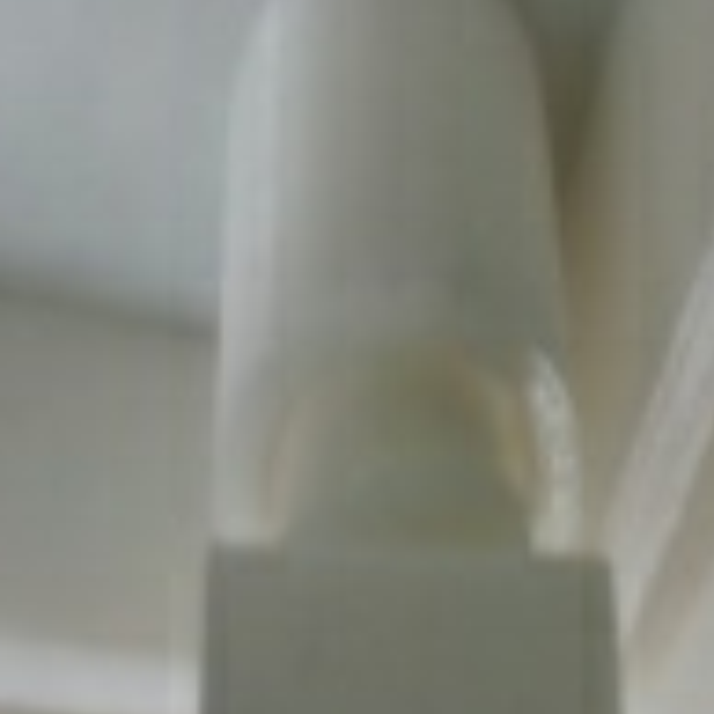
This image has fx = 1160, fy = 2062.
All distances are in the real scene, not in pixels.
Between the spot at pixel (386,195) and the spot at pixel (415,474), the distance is 0.5 in.
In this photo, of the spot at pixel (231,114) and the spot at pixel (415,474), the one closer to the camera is the spot at pixel (415,474).
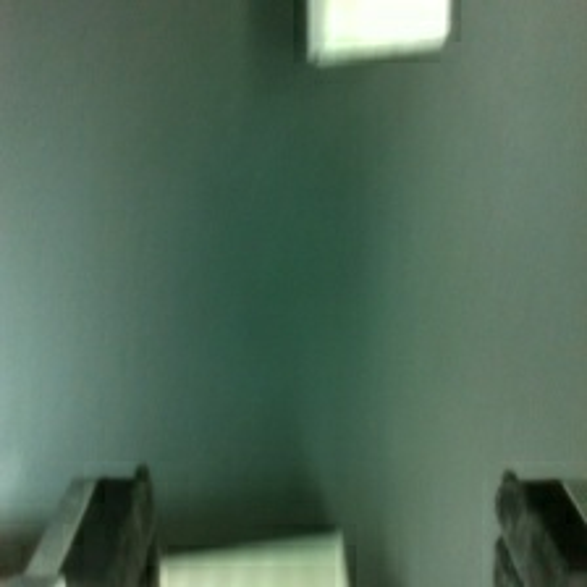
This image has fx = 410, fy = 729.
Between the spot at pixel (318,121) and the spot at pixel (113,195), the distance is 2.6 in.
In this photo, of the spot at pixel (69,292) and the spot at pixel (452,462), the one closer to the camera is the spot at pixel (69,292).
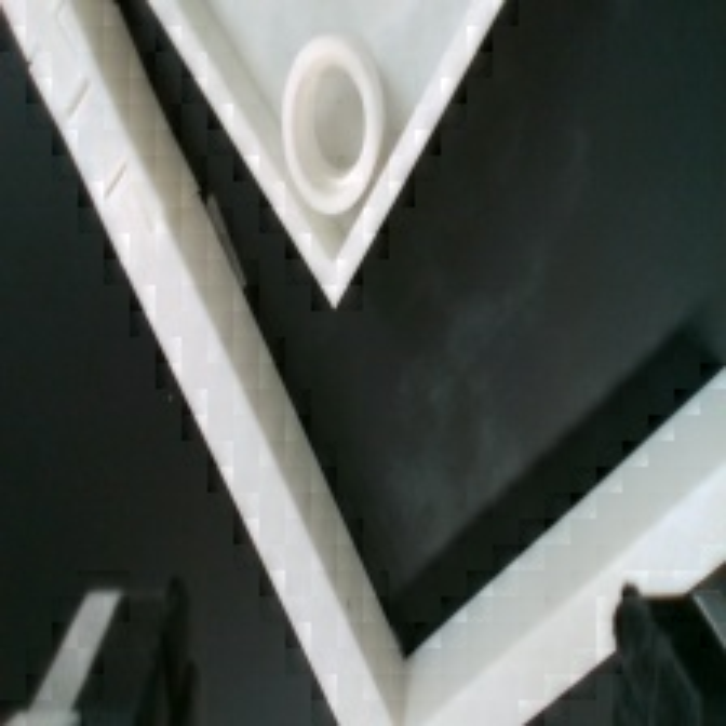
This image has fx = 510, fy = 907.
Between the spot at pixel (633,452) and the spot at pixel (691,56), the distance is 3.4 in.
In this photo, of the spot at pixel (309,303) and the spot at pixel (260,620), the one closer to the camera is the spot at pixel (309,303).
